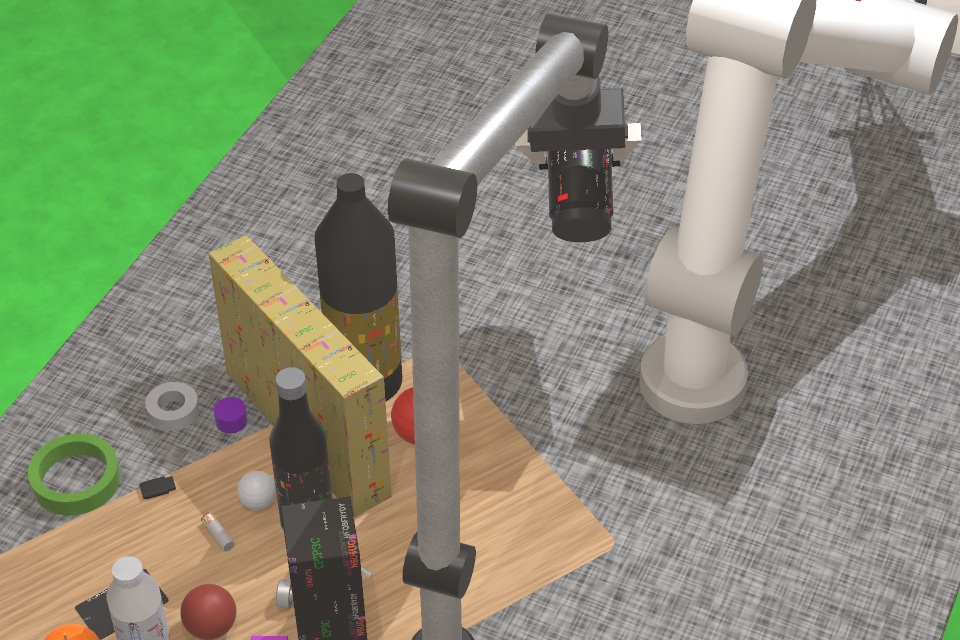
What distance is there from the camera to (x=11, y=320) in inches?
132.61

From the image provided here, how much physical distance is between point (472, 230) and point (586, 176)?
0.436m

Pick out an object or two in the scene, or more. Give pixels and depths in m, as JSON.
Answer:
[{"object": "bottle", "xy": [136, 603], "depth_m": 1.846}]

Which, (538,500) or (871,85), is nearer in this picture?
(538,500)

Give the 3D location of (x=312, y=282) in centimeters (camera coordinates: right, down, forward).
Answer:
(-20.9, -4.7, 231.1)

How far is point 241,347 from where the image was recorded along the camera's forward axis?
2.113 meters

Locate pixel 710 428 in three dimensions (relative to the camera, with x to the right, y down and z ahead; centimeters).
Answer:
(26.7, 12.5, 213.9)

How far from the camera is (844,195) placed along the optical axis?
2.417 meters

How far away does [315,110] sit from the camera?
2547 mm

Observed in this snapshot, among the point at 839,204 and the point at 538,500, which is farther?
the point at 839,204

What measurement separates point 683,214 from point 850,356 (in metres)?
0.346

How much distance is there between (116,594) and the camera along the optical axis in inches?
72.67

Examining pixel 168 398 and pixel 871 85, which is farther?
pixel 871 85

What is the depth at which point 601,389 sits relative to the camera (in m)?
2.182

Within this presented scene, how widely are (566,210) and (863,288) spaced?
0.522 m

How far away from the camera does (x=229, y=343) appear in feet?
7.030

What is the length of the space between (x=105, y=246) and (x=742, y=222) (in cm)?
181.5

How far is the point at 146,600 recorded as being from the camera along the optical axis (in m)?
1.851
